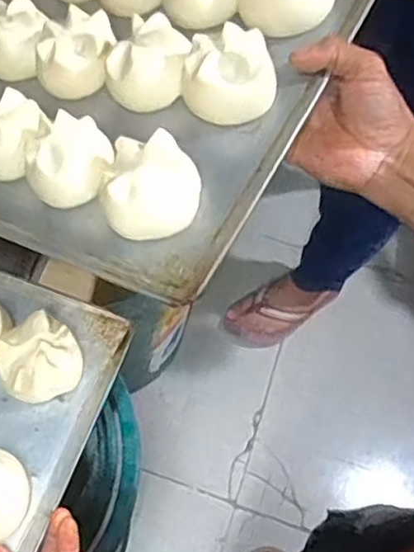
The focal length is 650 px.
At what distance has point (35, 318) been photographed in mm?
497

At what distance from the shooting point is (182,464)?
1.29 meters

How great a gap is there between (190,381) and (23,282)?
858 millimetres

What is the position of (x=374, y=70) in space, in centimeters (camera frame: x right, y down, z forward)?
(11.2, -13.9, 46.5)

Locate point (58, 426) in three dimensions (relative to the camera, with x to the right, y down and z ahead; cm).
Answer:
(-11.7, 11.9, 49.8)

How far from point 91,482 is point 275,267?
82.7 centimetres

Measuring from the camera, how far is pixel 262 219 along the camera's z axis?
154.6cm

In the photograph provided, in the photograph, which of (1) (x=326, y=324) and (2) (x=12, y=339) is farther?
(1) (x=326, y=324)

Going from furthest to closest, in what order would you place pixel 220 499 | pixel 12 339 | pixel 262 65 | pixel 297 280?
pixel 297 280, pixel 220 499, pixel 12 339, pixel 262 65

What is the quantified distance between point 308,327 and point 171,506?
46.6cm

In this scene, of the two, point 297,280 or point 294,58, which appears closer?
point 294,58

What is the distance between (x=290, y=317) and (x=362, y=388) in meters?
0.21

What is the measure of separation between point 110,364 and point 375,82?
0.29 m

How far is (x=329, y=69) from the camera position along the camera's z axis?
47.4 cm

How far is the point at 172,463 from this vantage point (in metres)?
1.29

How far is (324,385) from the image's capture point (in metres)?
1.39

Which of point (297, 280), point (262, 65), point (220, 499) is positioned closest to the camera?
point (262, 65)

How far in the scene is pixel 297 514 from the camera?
1.27 m

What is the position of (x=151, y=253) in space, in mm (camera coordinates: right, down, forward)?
(-38, -14, 433)

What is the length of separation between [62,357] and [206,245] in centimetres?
15.0

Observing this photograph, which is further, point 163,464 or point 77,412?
point 163,464

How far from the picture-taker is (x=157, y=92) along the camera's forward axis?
485 millimetres

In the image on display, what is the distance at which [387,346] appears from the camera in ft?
4.67
